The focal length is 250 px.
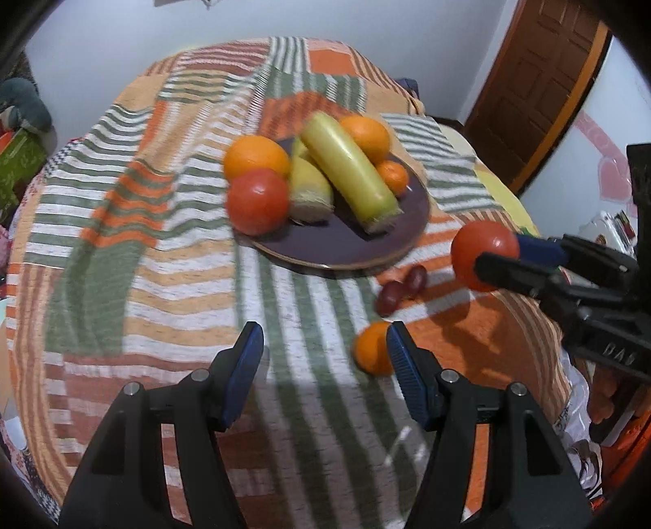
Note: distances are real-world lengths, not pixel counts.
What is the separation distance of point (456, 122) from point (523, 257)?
237.5 centimetres

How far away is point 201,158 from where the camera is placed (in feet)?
0.762

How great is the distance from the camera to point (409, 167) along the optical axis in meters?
0.255

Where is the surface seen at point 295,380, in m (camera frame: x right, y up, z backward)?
(-0.019, -0.071, -0.138)

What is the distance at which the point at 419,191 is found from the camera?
23.5 centimetres

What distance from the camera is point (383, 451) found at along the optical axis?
0.104 m

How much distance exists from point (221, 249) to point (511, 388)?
0.657 ft

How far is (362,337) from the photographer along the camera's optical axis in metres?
0.143

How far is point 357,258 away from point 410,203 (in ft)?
0.302

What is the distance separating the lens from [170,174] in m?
0.235

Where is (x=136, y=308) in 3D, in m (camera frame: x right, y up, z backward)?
(-0.130, -0.031, -0.132)

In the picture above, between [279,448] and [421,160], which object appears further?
[421,160]

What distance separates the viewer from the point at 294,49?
45.0 cm

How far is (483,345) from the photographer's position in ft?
0.520

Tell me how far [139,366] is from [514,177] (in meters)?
2.158

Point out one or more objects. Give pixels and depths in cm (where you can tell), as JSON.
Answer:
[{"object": "small orange", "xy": [372, 348], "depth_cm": 13.5}, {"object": "red tomato", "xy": [257, 202], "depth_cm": 15.9}, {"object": "wooden door", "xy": [537, 81]}, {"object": "striped patchwork cloth", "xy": [163, 252], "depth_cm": 18.1}, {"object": "dark round plate", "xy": [401, 228], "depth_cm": 21.3}]

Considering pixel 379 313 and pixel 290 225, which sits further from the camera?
pixel 290 225

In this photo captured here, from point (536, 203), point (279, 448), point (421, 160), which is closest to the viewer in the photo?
point (279, 448)
